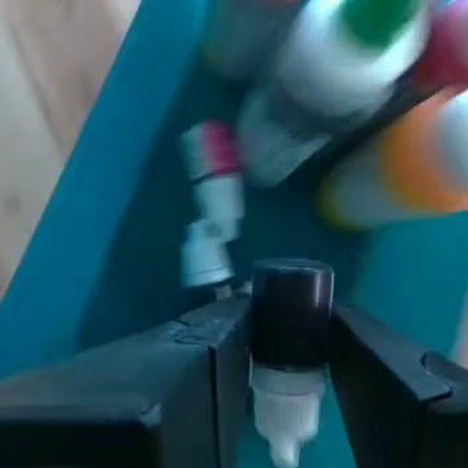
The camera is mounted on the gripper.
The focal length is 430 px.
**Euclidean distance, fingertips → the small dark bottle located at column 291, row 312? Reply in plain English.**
The distance from the fingertips to the small dark bottle located at column 291, row 312 is 0.6in.

